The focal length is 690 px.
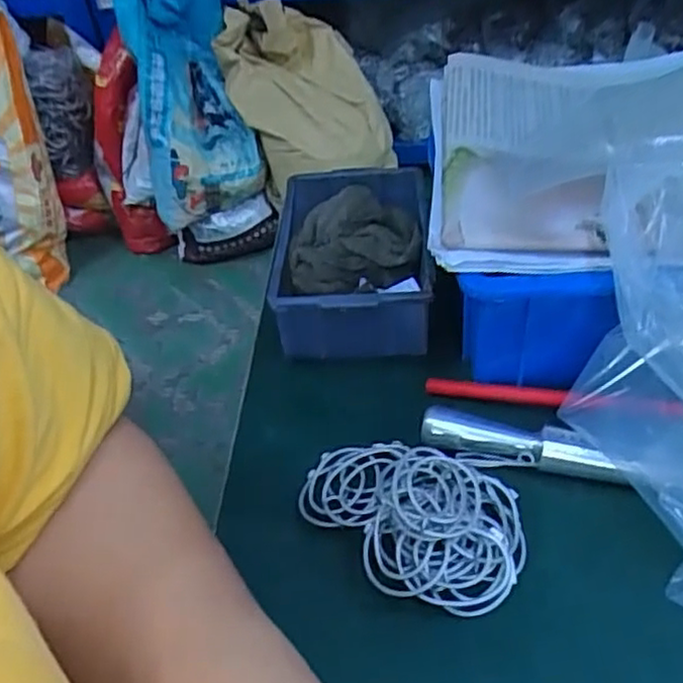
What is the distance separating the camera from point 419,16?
5.580ft

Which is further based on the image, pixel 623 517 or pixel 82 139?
pixel 82 139

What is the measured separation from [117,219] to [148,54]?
0.448 m

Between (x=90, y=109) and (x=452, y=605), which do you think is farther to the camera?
(x=90, y=109)

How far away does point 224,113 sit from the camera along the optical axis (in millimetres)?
1706

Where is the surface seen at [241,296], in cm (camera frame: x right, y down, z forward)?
(-23.7, -10.7, 163.6)

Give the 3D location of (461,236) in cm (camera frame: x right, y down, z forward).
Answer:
(6.0, -5.2, 34.3)

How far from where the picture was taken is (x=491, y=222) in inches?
13.78

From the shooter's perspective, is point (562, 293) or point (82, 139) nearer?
point (562, 293)

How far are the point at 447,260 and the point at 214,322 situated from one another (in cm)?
133.4

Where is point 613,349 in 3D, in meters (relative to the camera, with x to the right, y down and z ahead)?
(0.131, 0.004, 0.332)

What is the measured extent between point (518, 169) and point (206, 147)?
1485 millimetres

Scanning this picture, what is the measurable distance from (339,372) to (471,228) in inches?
5.11

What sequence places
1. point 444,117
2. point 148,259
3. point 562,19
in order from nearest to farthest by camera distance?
point 444,117 < point 562,19 < point 148,259

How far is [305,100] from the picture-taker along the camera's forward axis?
176.8cm

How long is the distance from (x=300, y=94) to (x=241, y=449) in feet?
5.049

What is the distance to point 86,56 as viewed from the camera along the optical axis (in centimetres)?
197.0

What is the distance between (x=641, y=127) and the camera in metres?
0.365

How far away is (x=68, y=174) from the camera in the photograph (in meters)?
1.935

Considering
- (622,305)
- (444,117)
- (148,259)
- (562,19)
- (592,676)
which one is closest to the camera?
(592,676)

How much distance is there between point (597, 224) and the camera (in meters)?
0.336

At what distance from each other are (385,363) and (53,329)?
224mm

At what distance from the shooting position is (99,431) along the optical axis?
259 millimetres
